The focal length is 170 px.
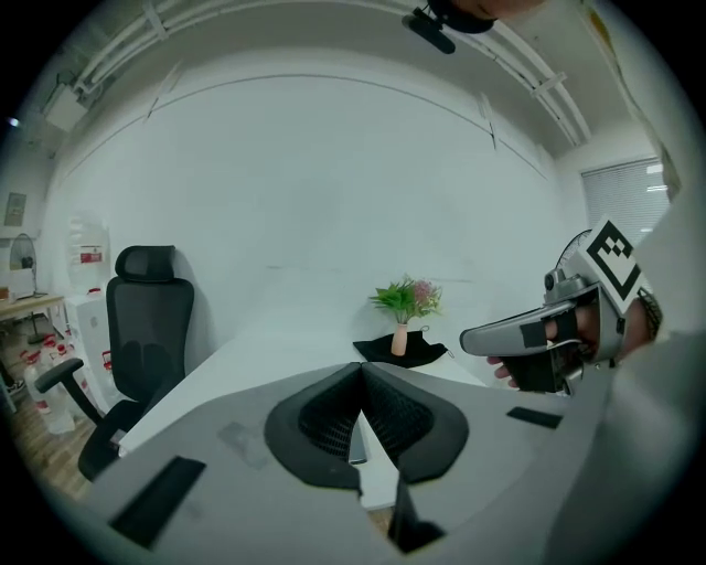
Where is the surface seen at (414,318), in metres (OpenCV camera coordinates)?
(0.265, 0.178, 0.746)

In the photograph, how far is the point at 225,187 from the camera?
555 millimetres

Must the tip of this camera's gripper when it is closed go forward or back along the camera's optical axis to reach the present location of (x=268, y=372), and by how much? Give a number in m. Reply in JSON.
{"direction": "forward", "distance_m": 0.317}

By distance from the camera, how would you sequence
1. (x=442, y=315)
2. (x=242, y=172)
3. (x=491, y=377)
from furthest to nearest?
(x=491, y=377) > (x=442, y=315) > (x=242, y=172)

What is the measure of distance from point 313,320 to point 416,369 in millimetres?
434

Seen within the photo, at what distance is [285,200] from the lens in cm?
61.0

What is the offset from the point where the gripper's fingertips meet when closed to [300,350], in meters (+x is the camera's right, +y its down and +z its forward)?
(-0.223, 0.212, 0.475)

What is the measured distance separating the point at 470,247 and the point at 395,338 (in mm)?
620

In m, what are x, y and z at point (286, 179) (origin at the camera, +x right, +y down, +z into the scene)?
(-0.296, -0.422, 0.602)

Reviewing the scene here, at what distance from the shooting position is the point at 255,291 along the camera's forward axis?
2.029 ft

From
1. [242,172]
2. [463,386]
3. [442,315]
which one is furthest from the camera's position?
[442,315]

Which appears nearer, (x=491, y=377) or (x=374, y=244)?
(x=374, y=244)

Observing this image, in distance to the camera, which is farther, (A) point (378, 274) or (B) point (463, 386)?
(A) point (378, 274)

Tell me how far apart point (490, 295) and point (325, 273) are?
3.029 ft

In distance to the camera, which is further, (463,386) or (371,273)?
(371,273)

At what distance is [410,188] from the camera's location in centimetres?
69.6

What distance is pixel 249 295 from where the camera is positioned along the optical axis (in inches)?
24.23

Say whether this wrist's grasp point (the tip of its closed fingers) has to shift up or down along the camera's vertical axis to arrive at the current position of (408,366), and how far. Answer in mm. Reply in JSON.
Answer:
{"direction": "down", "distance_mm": 248}

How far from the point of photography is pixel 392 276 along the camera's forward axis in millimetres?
710

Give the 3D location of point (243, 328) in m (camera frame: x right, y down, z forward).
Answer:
(-0.488, 0.206, 0.618)

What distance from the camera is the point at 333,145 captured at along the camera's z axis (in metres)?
0.620

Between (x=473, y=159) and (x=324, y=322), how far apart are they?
1.234m

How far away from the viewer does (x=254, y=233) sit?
600 millimetres

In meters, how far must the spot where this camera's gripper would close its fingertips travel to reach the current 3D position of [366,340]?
0.638

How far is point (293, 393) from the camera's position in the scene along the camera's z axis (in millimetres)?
67

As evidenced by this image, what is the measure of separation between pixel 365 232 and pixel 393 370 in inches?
25.05

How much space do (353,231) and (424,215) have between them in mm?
344
